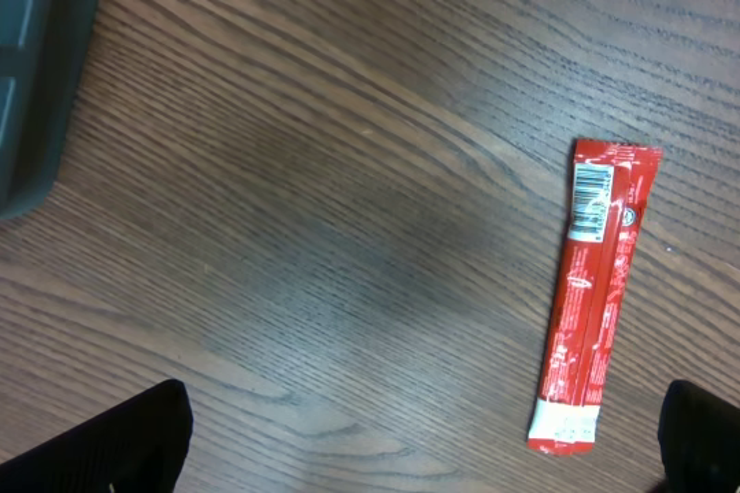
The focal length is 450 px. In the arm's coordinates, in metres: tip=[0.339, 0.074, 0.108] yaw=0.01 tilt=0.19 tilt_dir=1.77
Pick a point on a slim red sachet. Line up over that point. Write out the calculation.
Slim red sachet: at (615, 166)
Going straight down, the gripper lands at: (426, 252)
Error right in the image ≈ 0.079 m
Error up in the image ≈ 0.041 m
Image right, in the arm's axes = (cos(yaw), sin(yaw)) = (cos(0.01), sin(0.01)) = (1.000, 0.010)
Image up, in the arm's axes = (-sin(yaw), cos(yaw)) = (-0.010, 1.000)
Move = error right * image right + error up * image up = 0.079 * (1.000, 0.010) + 0.041 * (-0.010, 1.000) = (0.079, 0.042) m
New position = tip + move = (0.339, 0.074) + (0.079, 0.042) = (0.418, 0.116) m
Length of the move = sqrt(0.079^2 + 0.042^2) = 0.089 m
Lined up before moving (within 0.02 m)? 0.089 >= 0.02, so no
